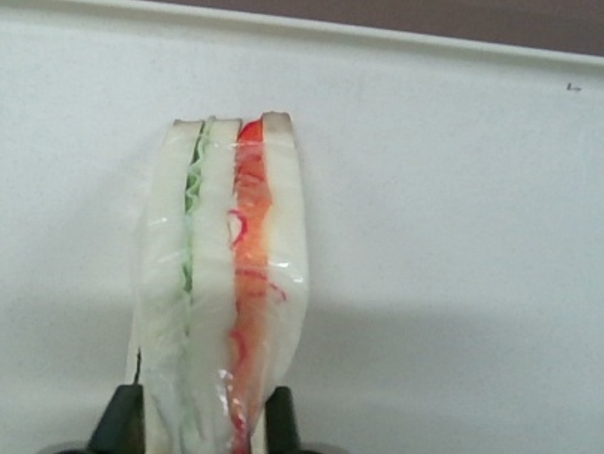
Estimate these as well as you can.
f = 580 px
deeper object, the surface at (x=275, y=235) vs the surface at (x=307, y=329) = surface at (x=307, y=329)
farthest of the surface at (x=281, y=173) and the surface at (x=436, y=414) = surface at (x=436, y=414)
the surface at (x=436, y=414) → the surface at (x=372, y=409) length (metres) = 0.027
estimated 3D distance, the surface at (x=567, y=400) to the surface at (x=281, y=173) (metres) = 0.167
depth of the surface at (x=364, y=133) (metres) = 0.234
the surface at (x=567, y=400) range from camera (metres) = 0.252
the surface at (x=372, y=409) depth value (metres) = 0.236
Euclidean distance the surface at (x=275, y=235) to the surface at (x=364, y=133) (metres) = 0.091
